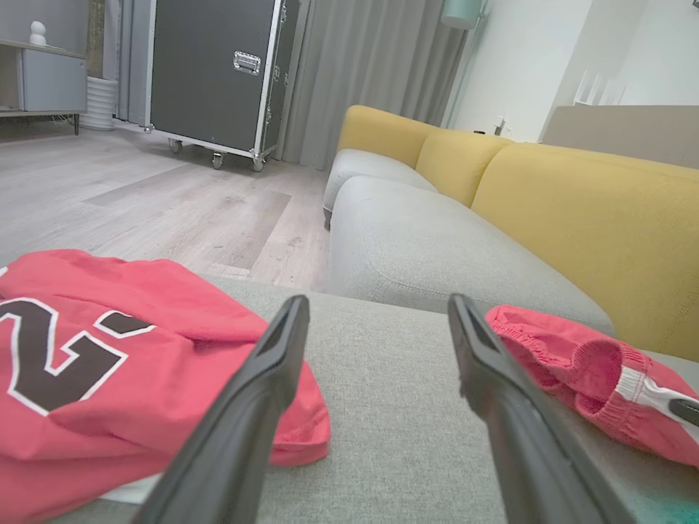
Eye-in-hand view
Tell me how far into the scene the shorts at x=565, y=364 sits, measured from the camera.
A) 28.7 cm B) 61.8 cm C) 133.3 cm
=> A)
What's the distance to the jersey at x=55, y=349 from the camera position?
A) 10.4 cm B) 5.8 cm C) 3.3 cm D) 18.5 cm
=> D)
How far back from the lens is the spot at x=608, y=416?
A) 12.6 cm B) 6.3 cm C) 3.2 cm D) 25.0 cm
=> D)
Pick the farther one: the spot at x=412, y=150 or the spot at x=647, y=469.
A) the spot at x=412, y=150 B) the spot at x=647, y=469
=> A)
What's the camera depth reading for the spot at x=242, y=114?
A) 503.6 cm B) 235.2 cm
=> B)
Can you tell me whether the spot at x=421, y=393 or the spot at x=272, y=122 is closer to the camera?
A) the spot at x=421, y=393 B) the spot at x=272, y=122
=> A)
